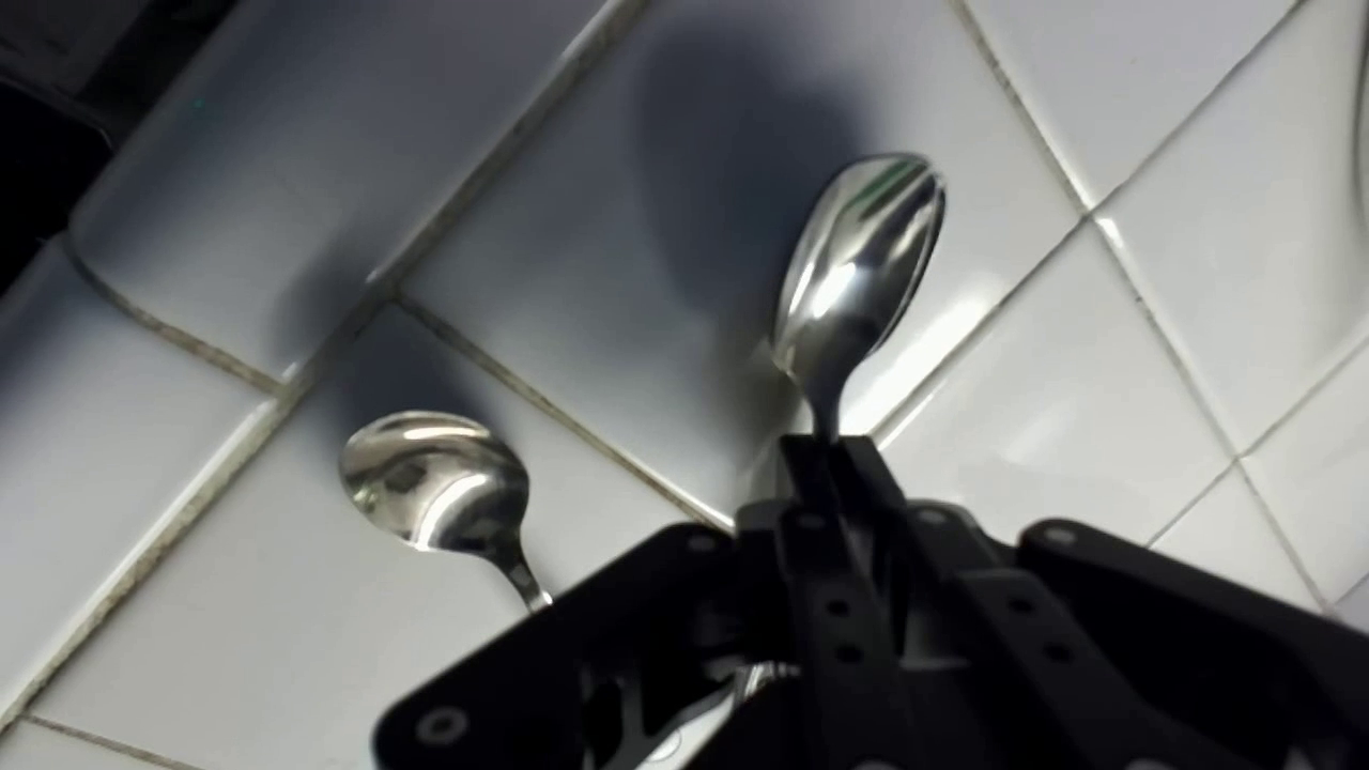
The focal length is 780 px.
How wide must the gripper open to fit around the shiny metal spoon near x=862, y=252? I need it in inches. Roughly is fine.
1
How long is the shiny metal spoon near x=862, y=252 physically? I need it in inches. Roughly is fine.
2
